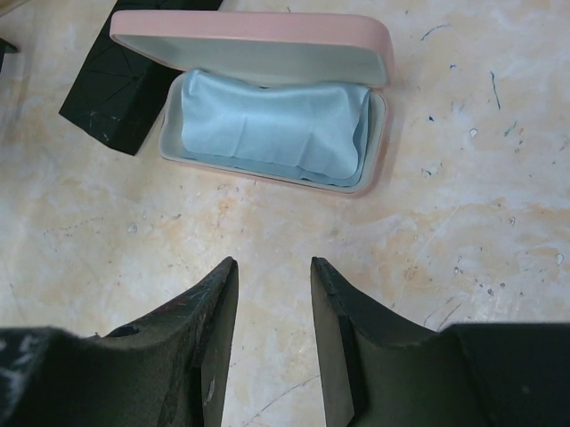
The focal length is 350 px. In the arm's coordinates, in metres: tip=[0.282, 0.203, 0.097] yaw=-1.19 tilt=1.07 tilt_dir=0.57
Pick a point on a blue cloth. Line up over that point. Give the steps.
Blue cloth: at (296, 132)
Going straight down, the gripper lands at: (319, 267)
Error right in the picture ≈ -0.013 m
Error up in the picture ≈ 0.092 m
Picture right, in the arm's axes = (cos(yaw), sin(yaw)) = (cos(-1.19), sin(-1.19)) = (0.372, -0.928)
Picture up, in the arm's axes = (-sin(yaw), cos(yaw)) = (0.928, 0.372)
Move = error right × picture right + error up × picture up = -0.013 × (0.372, -0.928) + 0.092 × (0.928, 0.372) = (0.081, 0.046) m
Target = tip + move = (0.282, 0.203) + (0.081, 0.046) = (0.363, 0.249) m
Distance to move = √(0.081² + 0.046²) = 0.093 m
Lined up before the move (within 0.02 m)? 0.093 ≥ 0.02, so no
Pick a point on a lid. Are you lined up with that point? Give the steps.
Lid: at (260, 48)
Going straight down, the gripper lands at: (319, 267)
Error right in the picture ≈ -0.011 m
Error up in the picture ≈ 0.109 m
Picture right, in the arm's axes = (cos(yaw), sin(yaw)) = (cos(-1.19), sin(-1.19)) = (0.372, -0.928)
Picture up, in the arm's axes = (-sin(yaw), cos(yaw)) = (0.928, 0.372)
Move = error right × picture right + error up × picture up = -0.011 × (0.372, -0.928) + 0.109 × (0.928, 0.372) = (0.097, 0.051) m
Target = tip + move = (0.282, 0.203) + (0.097, 0.051) = (0.379, 0.254) m
Distance to move = √(0.097² + 0.051²) = 0.110 m
Lined up (within 0.02 m)? 0.110 ≥ 0.02, so no
